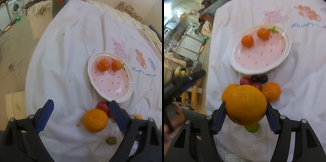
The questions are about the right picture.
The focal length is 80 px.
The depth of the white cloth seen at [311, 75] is 0.122 m.
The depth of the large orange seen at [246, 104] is 0.084 m.
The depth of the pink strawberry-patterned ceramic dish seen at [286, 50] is 0.159 m.
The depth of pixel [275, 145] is 0.109 m.
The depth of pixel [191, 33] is 1.698 m.
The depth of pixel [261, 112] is 0.087 m.
